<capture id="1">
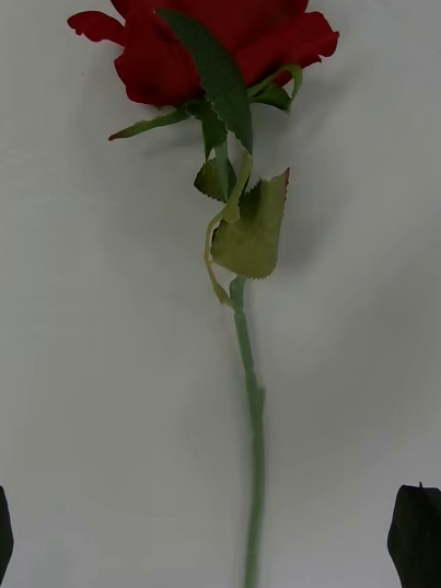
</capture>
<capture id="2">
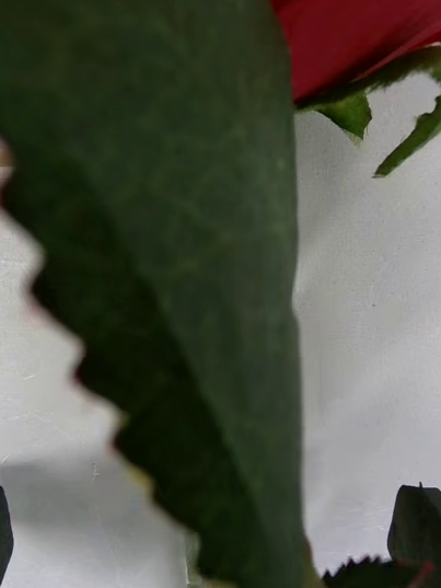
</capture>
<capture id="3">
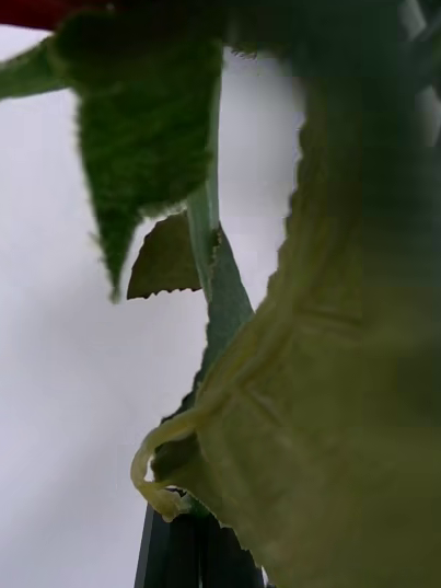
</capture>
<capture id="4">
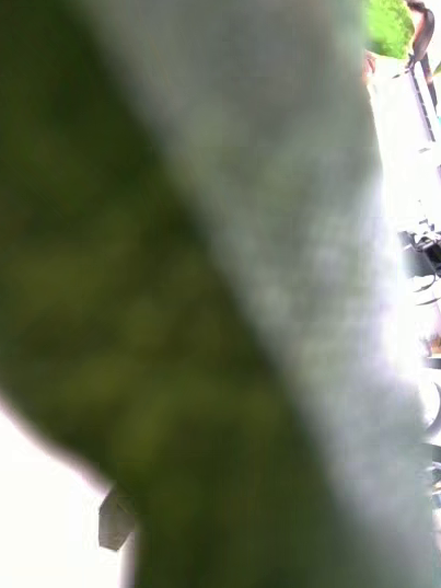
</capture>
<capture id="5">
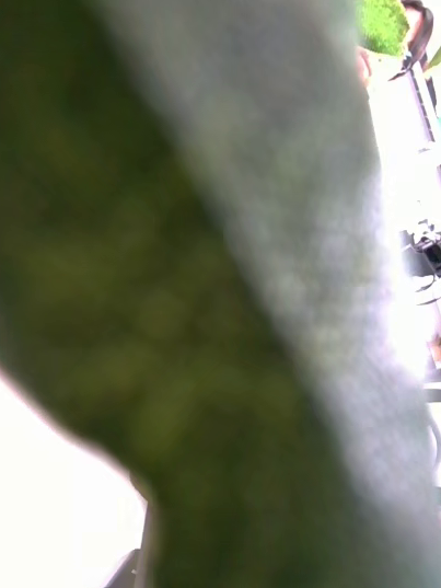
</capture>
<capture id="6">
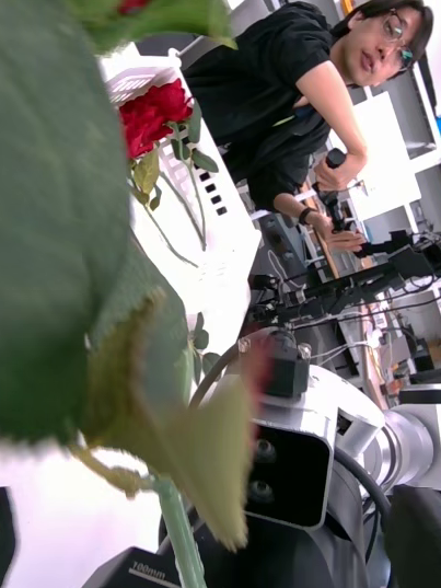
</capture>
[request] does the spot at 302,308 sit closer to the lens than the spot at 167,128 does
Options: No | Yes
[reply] No
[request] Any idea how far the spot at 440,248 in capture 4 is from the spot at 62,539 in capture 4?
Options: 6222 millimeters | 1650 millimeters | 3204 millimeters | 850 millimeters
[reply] 850 millimeters
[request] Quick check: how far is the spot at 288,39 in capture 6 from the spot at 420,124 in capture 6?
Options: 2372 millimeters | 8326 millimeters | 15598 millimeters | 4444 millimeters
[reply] 4444 millimeters
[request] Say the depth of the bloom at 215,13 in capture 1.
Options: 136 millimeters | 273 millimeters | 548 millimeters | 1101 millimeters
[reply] 136 millimeters
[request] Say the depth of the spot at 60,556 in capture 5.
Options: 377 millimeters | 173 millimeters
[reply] 377 millimeters
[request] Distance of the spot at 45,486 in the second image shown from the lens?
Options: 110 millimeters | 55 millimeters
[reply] 110 millimeters
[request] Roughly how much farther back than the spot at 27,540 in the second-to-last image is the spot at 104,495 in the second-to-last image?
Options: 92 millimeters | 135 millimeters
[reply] 92 millimeters
